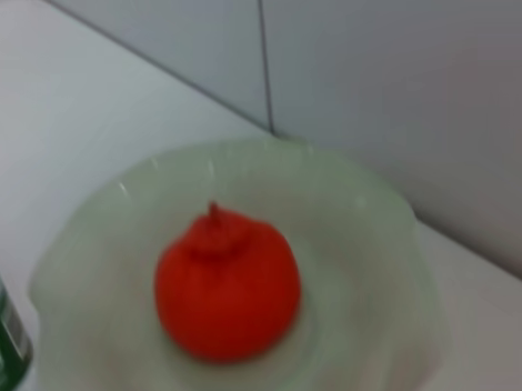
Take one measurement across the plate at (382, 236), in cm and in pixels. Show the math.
True size ~ 21.7 cm
Edge pixels: (36, 269), (427, 269)
Size in the image = 427 - 36 = 391 px
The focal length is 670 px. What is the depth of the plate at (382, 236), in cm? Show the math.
Distance from the camera = focal length * true size / size in the image = 670 * 21.7 / 391 = 37.2 cm
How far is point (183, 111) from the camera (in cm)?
58.7
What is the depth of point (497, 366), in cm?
37.6
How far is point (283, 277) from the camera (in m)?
0.382
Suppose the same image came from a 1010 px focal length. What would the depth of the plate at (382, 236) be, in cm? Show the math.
Distance from the camera = focal length * true size / size in the image = 1010 * 21.7 / 391 = 56.1 cm
